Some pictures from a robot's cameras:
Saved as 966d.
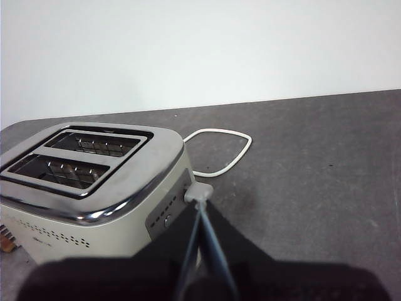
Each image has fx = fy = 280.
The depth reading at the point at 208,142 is 64.3 cm.
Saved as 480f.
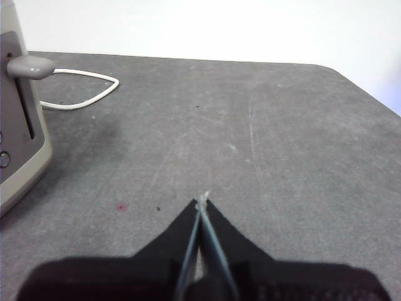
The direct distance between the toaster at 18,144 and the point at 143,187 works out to 12.4 cm.
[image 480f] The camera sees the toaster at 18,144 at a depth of 24.9 cm.
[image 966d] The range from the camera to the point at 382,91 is 66.7 cm.
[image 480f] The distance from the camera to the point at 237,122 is 45.6 cm.
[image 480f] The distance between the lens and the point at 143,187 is 31.1 cm.
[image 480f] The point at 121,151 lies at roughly 36.4 cm from the camera.
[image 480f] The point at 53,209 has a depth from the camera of 27.5 cm.
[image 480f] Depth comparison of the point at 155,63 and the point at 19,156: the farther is the point at 155,63.
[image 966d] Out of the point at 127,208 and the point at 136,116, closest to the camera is the point at 127,208.
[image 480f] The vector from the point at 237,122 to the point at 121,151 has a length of 19.0 cm.
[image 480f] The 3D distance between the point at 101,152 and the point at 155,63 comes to 37.9 cm.
